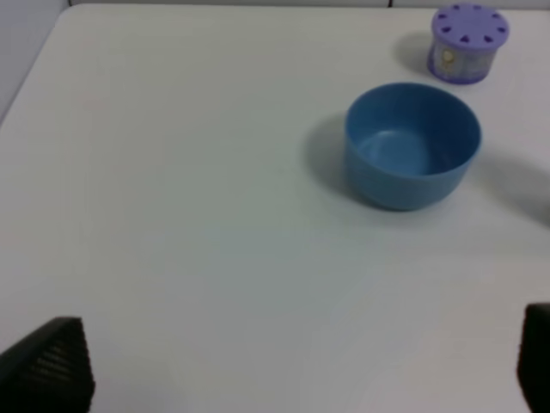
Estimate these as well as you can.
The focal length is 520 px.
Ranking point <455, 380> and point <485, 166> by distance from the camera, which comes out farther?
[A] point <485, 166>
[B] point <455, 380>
A
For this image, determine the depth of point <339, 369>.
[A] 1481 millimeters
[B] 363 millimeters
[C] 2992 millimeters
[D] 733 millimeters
B
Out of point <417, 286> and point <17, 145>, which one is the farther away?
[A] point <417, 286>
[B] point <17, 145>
B
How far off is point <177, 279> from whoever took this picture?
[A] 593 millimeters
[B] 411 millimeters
B
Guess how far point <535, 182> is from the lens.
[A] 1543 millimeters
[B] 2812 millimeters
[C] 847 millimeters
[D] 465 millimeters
D
